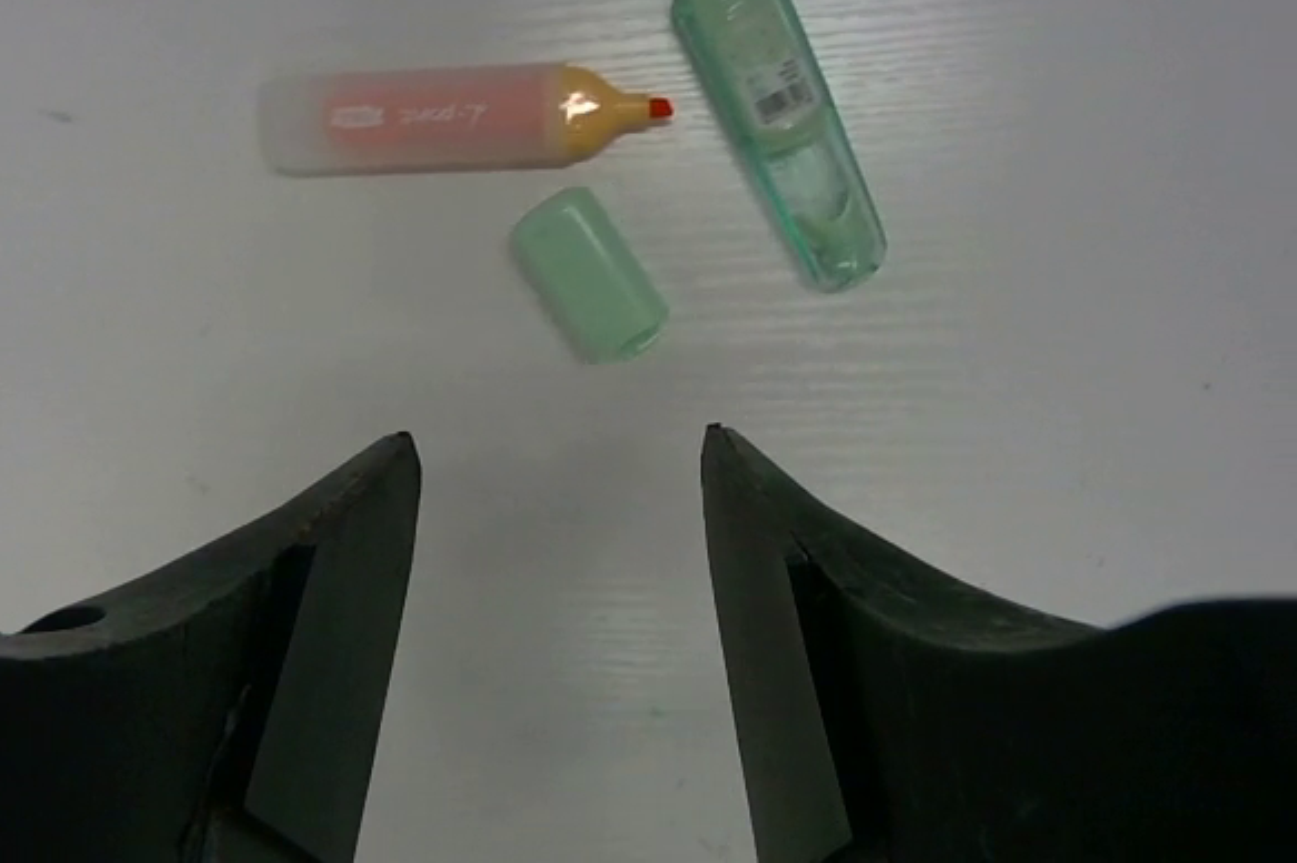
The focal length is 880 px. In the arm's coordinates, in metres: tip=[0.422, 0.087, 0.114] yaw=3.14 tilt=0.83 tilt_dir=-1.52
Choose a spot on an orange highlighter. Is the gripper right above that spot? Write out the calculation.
Orange highlighter: pixel (537, 116)
Spot straight below the gripper: (591, 393)
Offset right in the image ≈ -0.011 m
Offset up in the image ≈ 0.071 m
Image right, in the arm's axes = (cos(yaw), sin(yaw)) = (cos(3.14), sin(3.14)) = (-1.000, 0.002)
Image up, in the arm's axes = (-sin(yaw), cos(yaw)) = (-0.002, -1.000)
Move = offset right × image right + offset up × image up = -0.011 × (-1.000, 0.002) + 0.071 × (-0.002, -1.000) = (0.011, -0.071) m
Target = tip + move = (0.422, 0.087) + (0.011, -0.071) = (0.433, 0.016) m
Length of the move = √(0.011² + (-0.071)²) = 0.072 m
Lined up (within 0.02 m)? 0.072 ≥ 0.02, so no
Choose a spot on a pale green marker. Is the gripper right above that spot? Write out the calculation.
Pale green marker: pixel (735, 18)
Spot straight below the gripper: (591, 393)
Offset right in the image ≈ 0.038 m
Offset up in the image ≈ 0.092 m
Image right, in the arm's axes = (cos(yaw), sin(yaw)) = (cos(3.14), sin(3.14)) = (-1.000, 0.002)
Image up, in the arm's axes = (-sin(yaw), cos(yaw)) = (-0.002, -1.000)
Move = offset right × image right + offset up × image up = 0.038 × (-1.000, 0.002) + 0.092 × (-0.002, -1.000) = (-0.038, -0.092) m
Target = tip + move = (0.422, 0.087) + (-0.038, -0.092) = (0.384, -0.005) m
Length of the move = √((-0.038)² + (-0.092)²) = 0.100 m
Lined up (within 0.02 m)? 0.100 ≥ 0.02, so no
